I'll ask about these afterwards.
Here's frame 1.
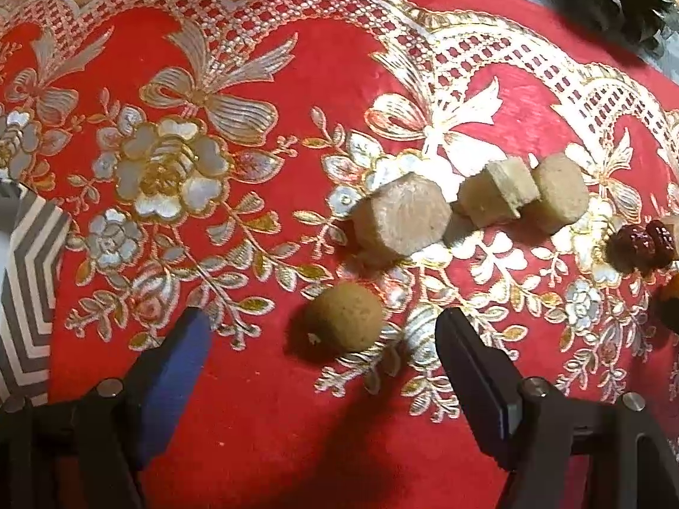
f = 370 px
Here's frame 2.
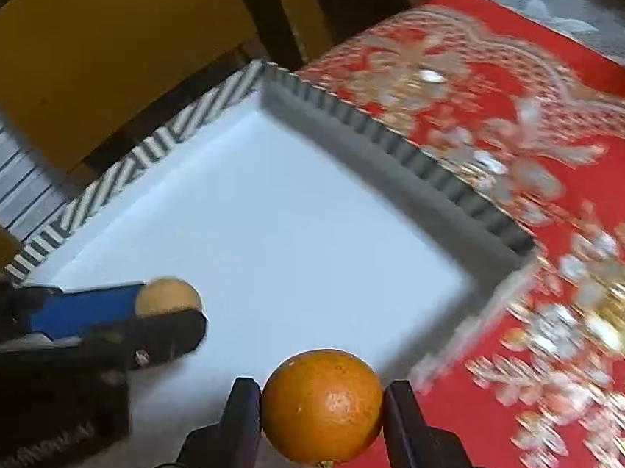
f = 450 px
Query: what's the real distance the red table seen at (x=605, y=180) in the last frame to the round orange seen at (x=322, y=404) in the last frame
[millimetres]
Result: 207 millimeters
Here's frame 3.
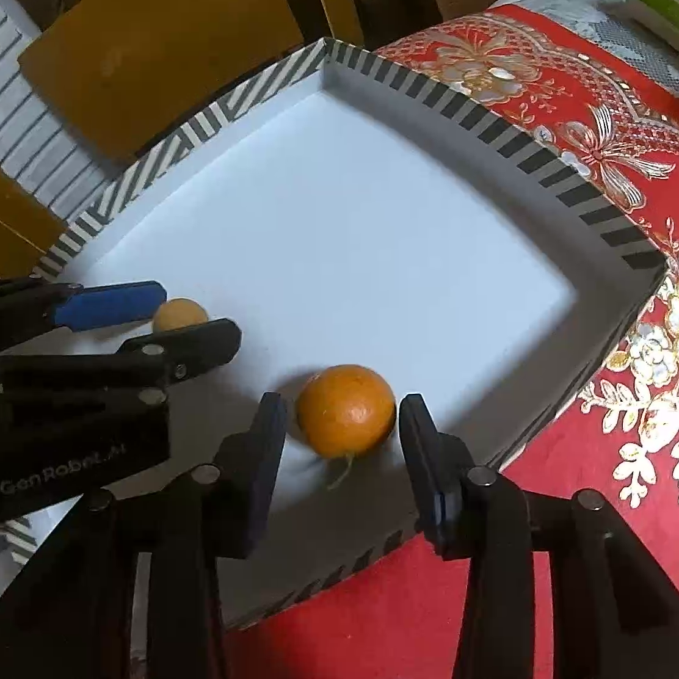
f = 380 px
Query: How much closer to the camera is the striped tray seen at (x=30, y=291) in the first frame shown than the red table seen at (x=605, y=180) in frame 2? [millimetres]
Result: 109 millimeters
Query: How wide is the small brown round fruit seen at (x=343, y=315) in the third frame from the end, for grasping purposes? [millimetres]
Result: 24 millimeters
